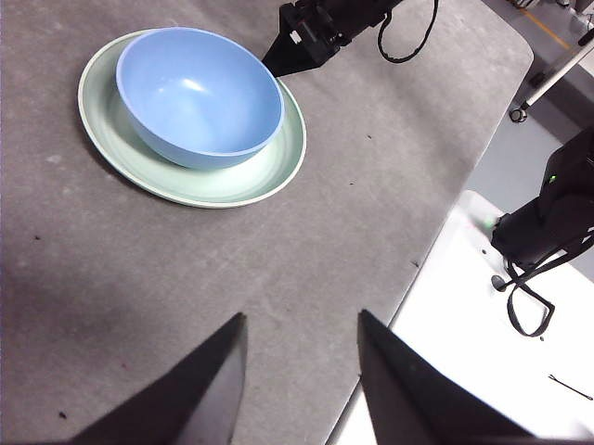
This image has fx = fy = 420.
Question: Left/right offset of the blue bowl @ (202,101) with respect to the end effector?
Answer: 10 centimeters left

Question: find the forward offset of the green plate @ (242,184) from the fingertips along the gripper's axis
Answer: ~27 centimeters

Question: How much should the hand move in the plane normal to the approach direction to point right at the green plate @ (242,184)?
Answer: 6 centimeters left and 3 centimeters down

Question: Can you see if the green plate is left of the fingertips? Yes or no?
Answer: yes

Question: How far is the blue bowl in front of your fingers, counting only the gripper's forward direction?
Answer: ~32 centimeters

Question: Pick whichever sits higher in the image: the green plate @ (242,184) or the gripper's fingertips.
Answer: the green plate @ (242,184)

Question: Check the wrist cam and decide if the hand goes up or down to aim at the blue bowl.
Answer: up

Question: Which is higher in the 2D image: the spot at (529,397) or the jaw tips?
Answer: the jaw tips

